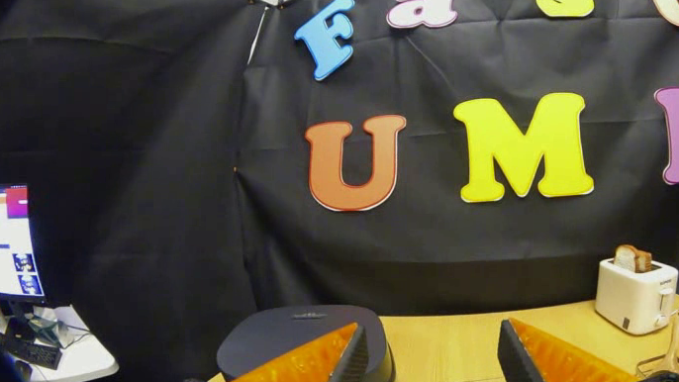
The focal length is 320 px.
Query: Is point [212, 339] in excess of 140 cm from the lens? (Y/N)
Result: N
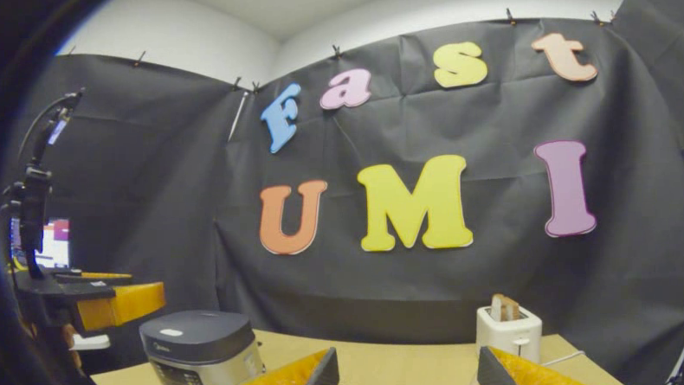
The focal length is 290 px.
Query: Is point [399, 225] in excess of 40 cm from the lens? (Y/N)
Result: Y
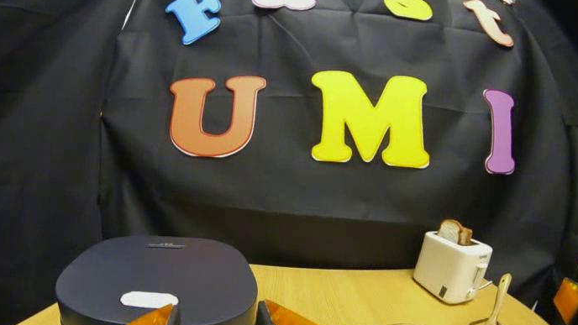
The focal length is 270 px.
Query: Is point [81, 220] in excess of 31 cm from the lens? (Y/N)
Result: Y
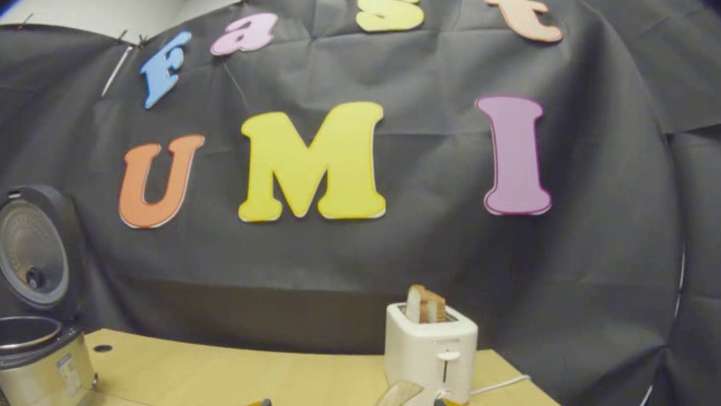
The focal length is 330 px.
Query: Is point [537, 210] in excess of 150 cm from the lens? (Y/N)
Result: N
